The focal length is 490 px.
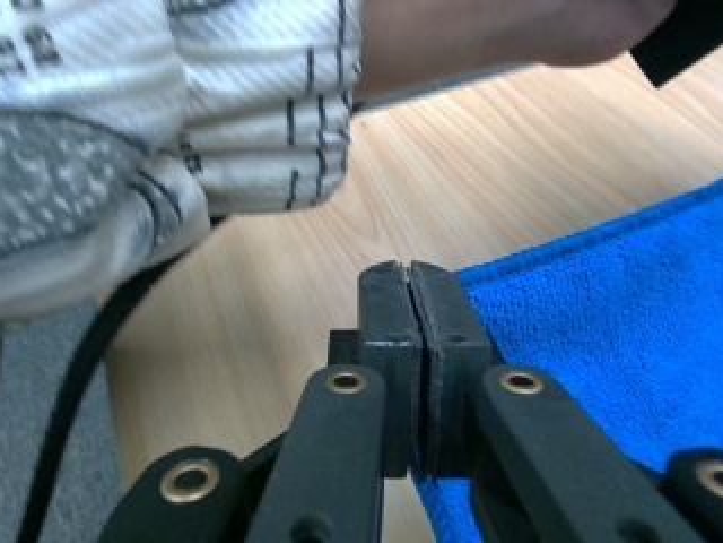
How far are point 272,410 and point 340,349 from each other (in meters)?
0.102

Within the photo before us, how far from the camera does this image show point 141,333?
0.204 metres

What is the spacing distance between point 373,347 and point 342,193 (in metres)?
0.184

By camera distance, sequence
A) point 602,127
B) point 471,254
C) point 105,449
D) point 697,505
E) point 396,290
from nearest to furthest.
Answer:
point 697,505 → point 396,290 → point 105,449 → point 471,254 → point 602,127

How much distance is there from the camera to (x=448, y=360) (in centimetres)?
7.6

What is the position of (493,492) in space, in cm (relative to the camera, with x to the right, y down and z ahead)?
(1.9, 3.1, 6.9)

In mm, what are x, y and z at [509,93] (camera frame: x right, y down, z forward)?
(93, -111, 308)

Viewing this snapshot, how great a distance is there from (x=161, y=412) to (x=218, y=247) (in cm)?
8.2

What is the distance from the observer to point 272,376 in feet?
0.625

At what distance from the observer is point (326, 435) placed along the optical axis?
6.0 cm

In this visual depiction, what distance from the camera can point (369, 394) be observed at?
6.8 centimetres

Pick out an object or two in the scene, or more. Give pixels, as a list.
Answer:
- cloth [674, 315]
- patterned sleeve [109, 145]

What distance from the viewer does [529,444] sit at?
0.190 ft

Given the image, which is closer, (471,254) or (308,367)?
(308,367)

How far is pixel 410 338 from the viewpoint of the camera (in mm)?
79

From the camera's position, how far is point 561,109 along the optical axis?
0.296 m

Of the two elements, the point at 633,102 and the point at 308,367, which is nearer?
the point at 308,367

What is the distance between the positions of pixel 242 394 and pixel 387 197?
121 mm
